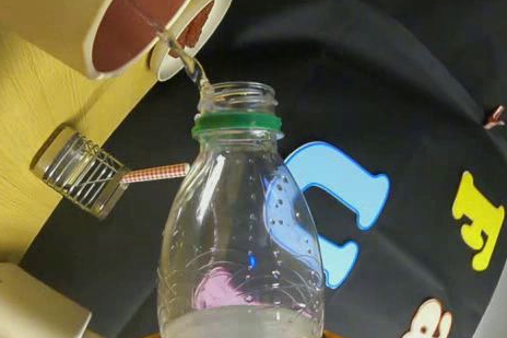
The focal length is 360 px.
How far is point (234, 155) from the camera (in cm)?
11.0
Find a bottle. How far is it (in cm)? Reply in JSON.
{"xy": [240, 295], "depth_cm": 10.0}
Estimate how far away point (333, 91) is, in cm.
87.5
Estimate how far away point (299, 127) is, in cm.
81.7
